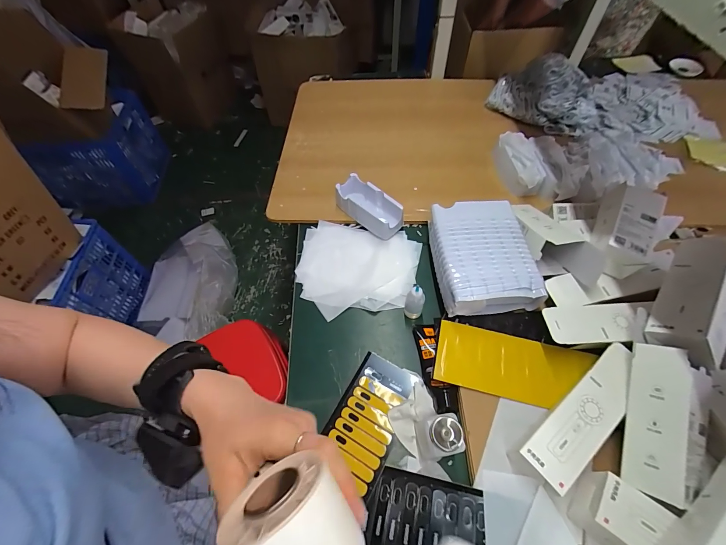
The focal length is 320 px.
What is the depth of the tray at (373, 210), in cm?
72.9
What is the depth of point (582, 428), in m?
0.43
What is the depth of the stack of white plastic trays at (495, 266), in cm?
61.0
